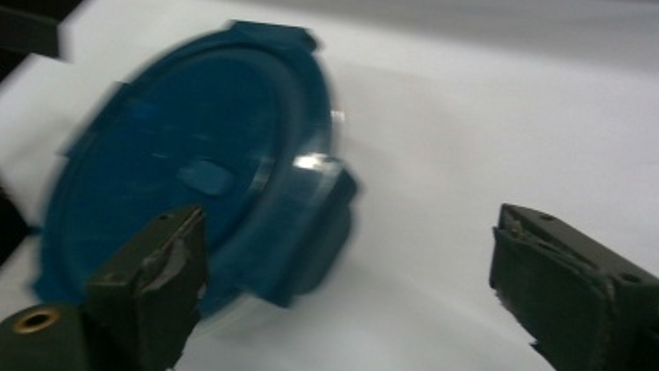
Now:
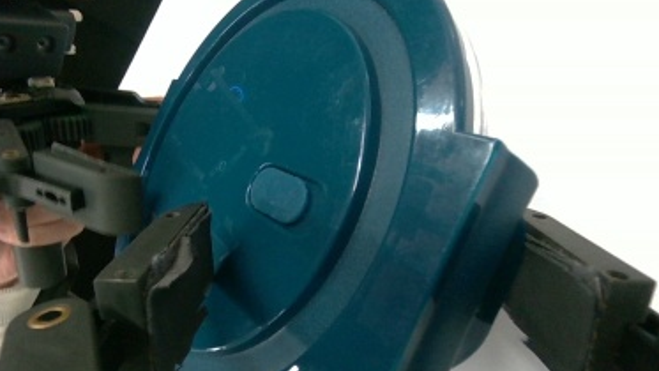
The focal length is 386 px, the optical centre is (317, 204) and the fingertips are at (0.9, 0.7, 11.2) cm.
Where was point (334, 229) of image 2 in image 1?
[243, 204]
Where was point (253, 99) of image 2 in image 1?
[190, 115]
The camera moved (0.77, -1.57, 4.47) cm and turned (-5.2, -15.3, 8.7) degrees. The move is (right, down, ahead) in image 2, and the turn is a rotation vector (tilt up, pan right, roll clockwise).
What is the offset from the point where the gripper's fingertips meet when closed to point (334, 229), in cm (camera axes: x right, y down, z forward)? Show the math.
In image 1: (243, 204)
Lens distortion: small
With the camera's turn undone = (243, 204) rotated by (5.2, 15.3, -8.7) degrees = (345, 172)
Shift in y = 172 - 229 = -57 px
Pixels from centre = 172 - 204 = -32 px
Depth = (focal length * move down - pixels from centre * move ahead) / shift = (386 * (-1.57) - (-32) * 4.47) / (-57) = (-606.02 - (-143.04)) / (-57) = -462.98 / (-57) = 8.1 cm
Right of the camera = (x - centre x) * depth / focal length = (334 - 317) * 8.1 / 386 = 0.4 cm
Down from the camera = (y - centre y) * depth / focal length = (229 - 204) * 8.1 / 386 = 0.5 cm
Offset = (right, down, depth) - fingertips = (0.4, 0.5, 8.1) - (0.9, 0.7, 11.2) = (-0.5, -0.2, -3.1) cm
Would closing now pinch that exact spot? maybe
